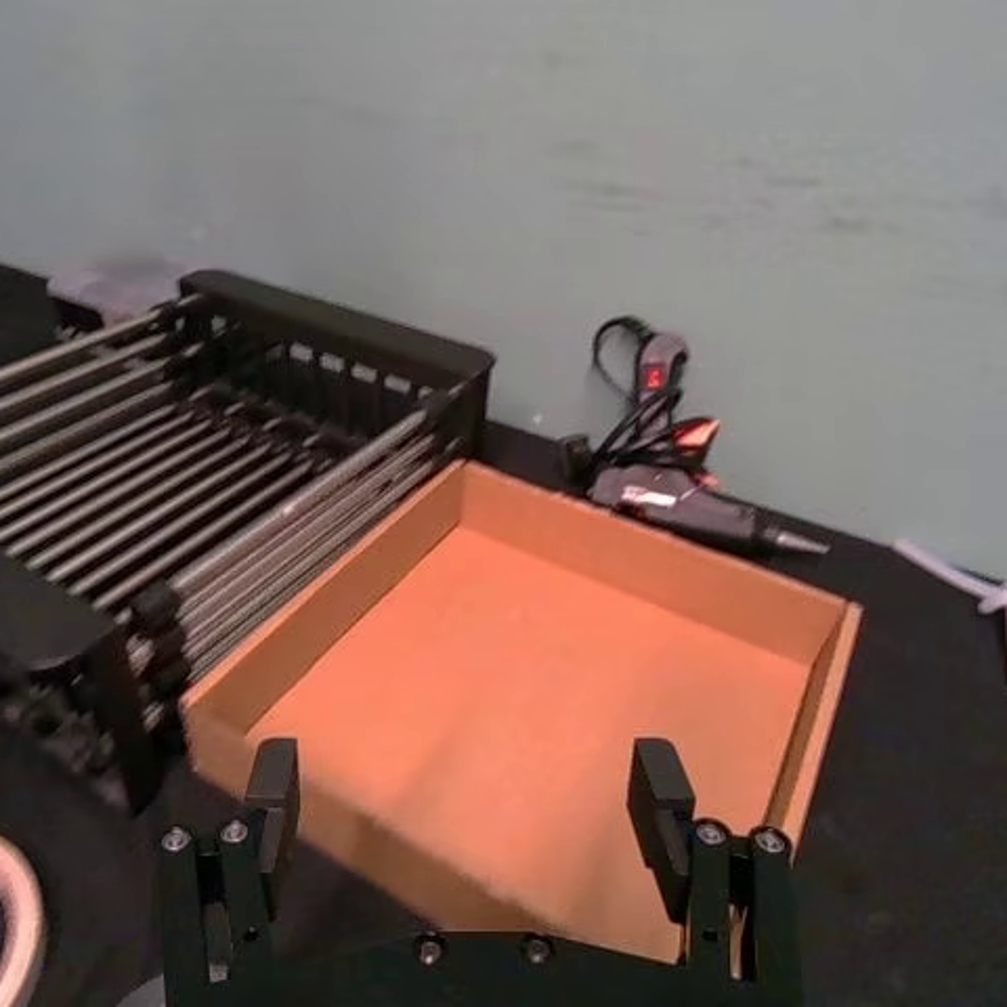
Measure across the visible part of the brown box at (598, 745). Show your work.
Real size ≈ 20.2 cm
Edges: (267, 623), (802, 821)
Size in the image = √((802 − 267)² + (821 − 623)²) = 570 px
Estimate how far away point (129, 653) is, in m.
0.260
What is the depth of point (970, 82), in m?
0.336
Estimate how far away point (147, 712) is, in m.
0.295
